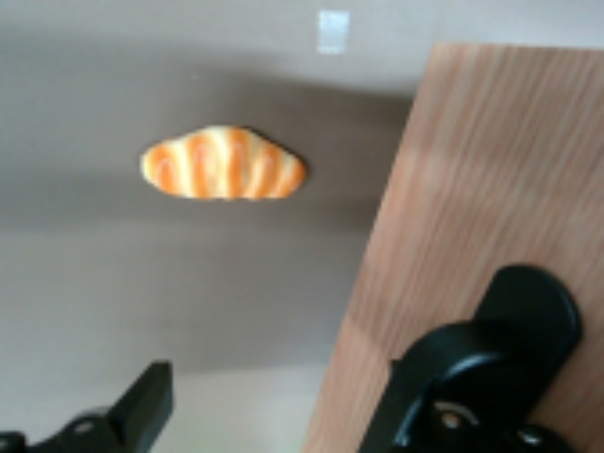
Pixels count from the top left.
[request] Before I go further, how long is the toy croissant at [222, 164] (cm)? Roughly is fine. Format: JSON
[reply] {"result_cm": 13}
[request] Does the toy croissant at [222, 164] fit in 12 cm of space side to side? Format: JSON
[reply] {"result": true}
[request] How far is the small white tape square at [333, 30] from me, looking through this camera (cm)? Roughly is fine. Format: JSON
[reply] {"result_cm": 30}
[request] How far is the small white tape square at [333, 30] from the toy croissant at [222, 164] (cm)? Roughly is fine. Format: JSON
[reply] {"result_cm": 14}
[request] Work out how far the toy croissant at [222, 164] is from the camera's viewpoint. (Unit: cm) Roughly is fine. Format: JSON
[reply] {"result_cm": 29}
